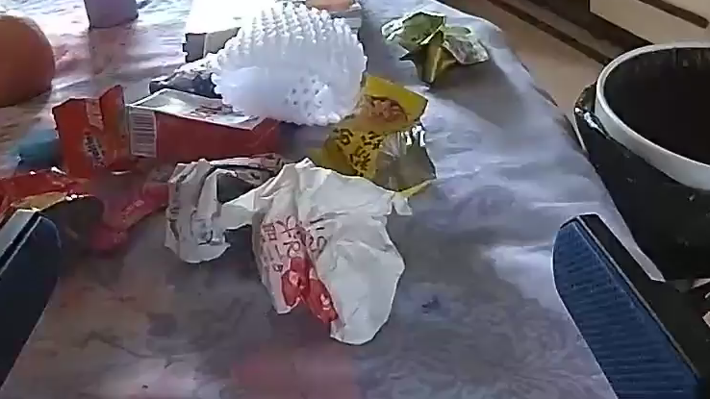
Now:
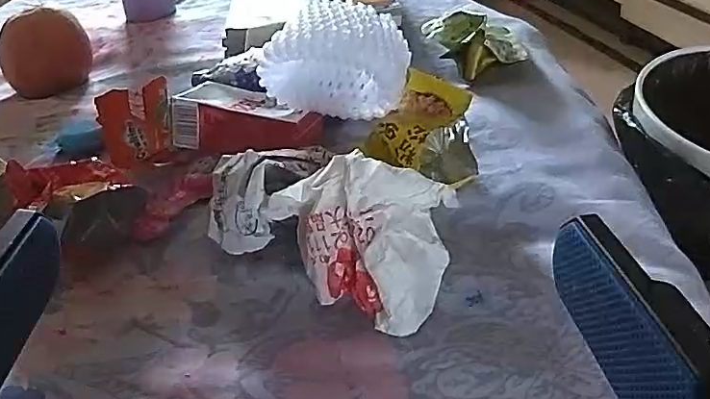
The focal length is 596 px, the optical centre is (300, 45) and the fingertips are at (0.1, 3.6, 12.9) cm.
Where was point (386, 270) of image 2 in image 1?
[338, 279]
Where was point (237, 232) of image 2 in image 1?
[192, 241]
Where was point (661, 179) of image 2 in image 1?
[622, 180]
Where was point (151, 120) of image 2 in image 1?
[109, 129]
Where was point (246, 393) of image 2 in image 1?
out of view
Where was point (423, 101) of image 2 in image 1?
[379, 106]
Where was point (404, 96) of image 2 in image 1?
[359, 101]
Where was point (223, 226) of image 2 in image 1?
[179, 236]
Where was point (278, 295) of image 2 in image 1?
[234, 305]
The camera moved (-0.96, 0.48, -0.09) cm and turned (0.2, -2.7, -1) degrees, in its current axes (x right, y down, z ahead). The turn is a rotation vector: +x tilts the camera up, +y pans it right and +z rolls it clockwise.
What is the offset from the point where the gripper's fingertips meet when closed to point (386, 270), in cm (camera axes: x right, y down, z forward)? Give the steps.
Match in image 1: (338, 279)
Lens distortion: too large to triangulate
Estimated depth ≈ 21.7 cm
Right of the camera ≈ 3.3 cm
Down from the camera ≈ 8.7 cm
From the fingertips = (right, down, depth) - fingertips = (3.3, 8.7, 21.7) - (0.1, 3.6, 12.9) = (3.2, 5.1, 8.8) cm
Between the fingers? no
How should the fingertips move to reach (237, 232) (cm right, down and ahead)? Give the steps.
Match in image 1: (192, 241)
Lens distortion: too large to triangulate
Estimated depth ≈ 26.5 cm
Right of the camera ≈ -2.9 cm
Down from the camera ≈ 8.6 cm
From the fingertips = (right, down, depth) - fingertips = (-2.9, 8.6, 26.5) - (0.1, 3.6, 12.9) = (-3.0, 5.0, 13.6) cm
Between the fingers? no
